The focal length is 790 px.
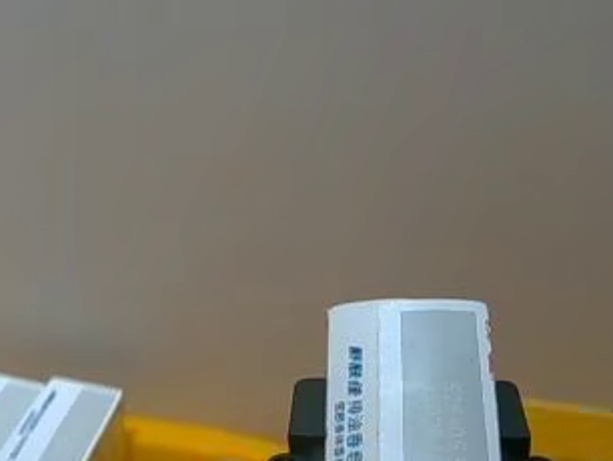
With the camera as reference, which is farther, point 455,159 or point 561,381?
point 561,381

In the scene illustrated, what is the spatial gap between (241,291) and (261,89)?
9.6cm

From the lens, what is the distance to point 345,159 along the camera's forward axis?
0.309 meters

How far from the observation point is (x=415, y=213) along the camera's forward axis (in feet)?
1.036

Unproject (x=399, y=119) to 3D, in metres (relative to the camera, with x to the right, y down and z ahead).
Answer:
(0.035, -0.042, 0.297)

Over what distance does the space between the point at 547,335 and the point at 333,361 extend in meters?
0.202

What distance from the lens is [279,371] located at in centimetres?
37.1

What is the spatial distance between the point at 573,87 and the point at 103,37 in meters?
0.175

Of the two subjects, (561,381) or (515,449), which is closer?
(515,449)

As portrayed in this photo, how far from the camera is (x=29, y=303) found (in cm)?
38.0

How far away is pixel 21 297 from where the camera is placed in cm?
37.9

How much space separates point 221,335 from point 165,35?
5.50 inches

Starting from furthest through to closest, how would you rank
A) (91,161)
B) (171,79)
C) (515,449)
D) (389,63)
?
(91,161)
(171,79)
(389,63)
(515,449)

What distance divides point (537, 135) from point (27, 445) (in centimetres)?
24.3

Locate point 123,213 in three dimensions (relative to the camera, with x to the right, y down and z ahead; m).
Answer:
(-0.078, -0.007, 0.344)

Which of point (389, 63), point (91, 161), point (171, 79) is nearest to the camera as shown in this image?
point (389, 63)

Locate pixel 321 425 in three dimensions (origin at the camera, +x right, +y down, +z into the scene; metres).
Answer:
(0.003, 0.038, 0.154)

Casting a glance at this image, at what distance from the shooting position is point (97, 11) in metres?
0.299

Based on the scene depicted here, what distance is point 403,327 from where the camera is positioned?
157mm

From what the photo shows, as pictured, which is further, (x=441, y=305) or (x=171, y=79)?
(x=171, y=79)

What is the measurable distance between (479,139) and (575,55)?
0.151 ft

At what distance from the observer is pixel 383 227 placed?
322 millimetres

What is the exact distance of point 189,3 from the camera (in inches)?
11.42
